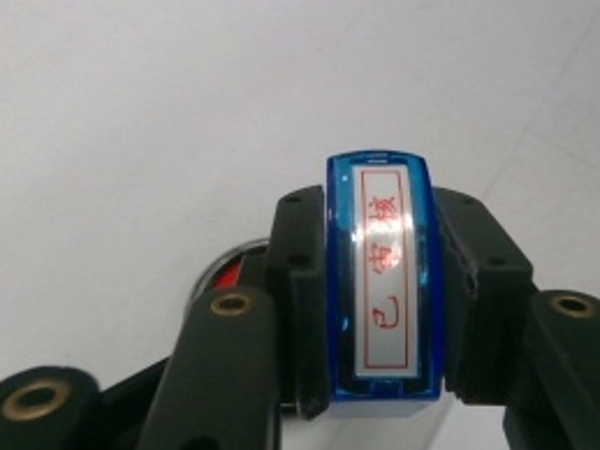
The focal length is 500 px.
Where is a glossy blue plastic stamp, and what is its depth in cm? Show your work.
Position in the image: (383, 226)
Edge pixels: (384, 151), (384, 414)
Span in pixels = 414 - 151 = 263 px
True span ≈ 5.4 cm
Distance = focal length × true span / span in pixels = 500 × 5.4 / 263 = 10.3 cm
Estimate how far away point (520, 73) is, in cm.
26.7
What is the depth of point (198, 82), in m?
0.239
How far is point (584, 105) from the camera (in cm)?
26.2
